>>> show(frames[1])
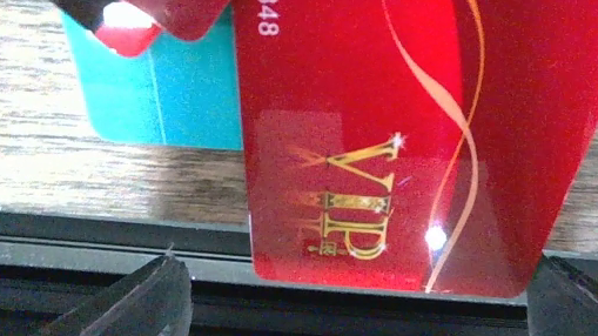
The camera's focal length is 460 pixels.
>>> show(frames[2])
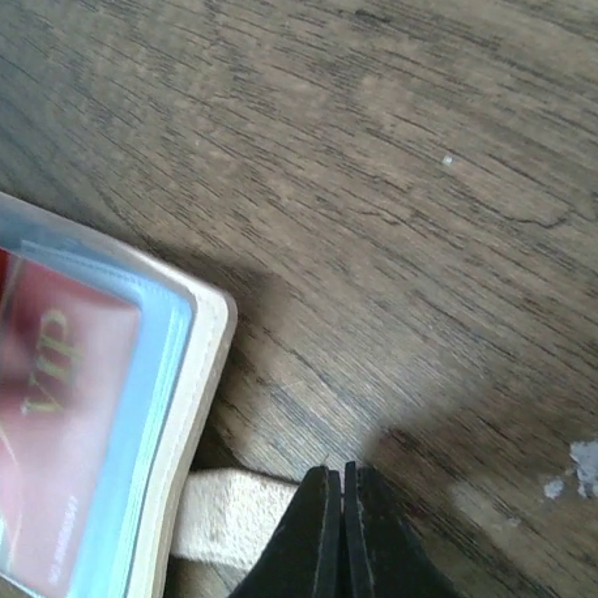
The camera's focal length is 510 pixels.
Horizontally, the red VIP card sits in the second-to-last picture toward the right.
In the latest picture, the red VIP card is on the left.
